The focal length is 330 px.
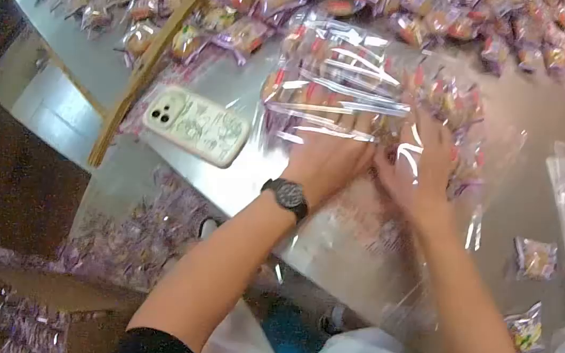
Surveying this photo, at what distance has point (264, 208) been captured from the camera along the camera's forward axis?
1.116 ft

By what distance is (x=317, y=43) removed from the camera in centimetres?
44.4

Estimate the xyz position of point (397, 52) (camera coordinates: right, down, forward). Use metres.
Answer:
(0.187, -0.217, 0.511)

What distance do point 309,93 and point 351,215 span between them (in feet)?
0.587

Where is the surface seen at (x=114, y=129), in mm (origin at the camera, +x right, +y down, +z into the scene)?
(-278, -78, 483)

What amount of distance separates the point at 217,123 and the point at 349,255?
267mm

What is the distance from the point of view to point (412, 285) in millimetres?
421

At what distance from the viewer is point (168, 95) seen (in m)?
0.491

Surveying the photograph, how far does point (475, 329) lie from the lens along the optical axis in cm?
26.7

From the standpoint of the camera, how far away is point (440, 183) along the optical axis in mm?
377

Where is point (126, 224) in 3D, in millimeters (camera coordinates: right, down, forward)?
(-549, 154, 1038)

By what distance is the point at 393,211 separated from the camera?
45.5 cm

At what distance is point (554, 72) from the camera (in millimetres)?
546

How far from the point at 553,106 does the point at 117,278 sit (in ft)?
4.438

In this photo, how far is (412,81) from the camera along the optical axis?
18.09 inches
